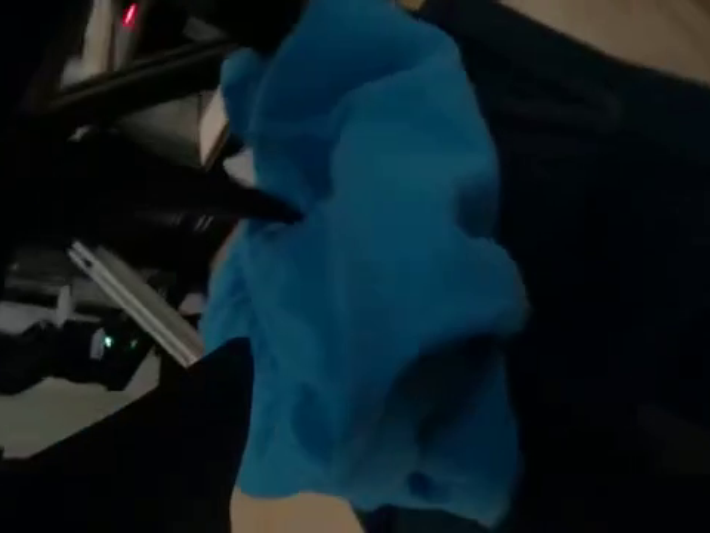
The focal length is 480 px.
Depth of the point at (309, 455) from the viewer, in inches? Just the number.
4.5
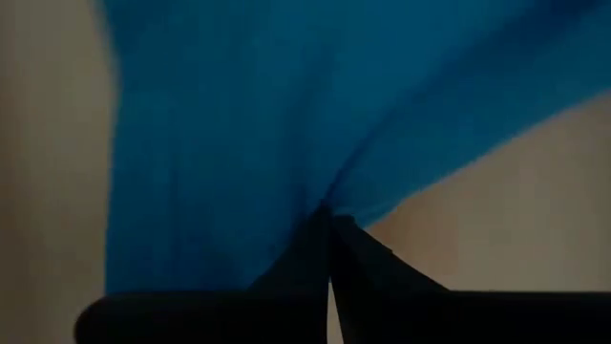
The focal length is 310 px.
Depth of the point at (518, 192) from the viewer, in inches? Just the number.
5.0
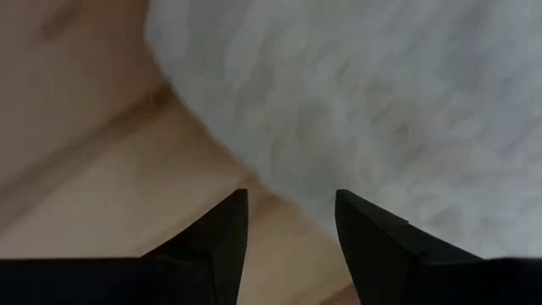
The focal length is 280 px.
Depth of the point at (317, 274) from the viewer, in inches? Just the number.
6.2
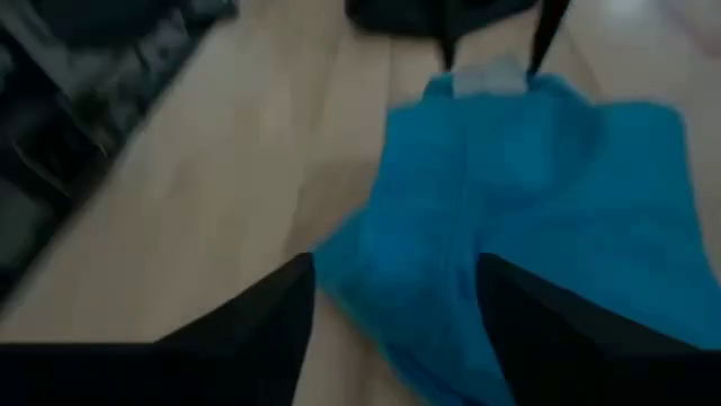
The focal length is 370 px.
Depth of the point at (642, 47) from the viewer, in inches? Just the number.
10.1
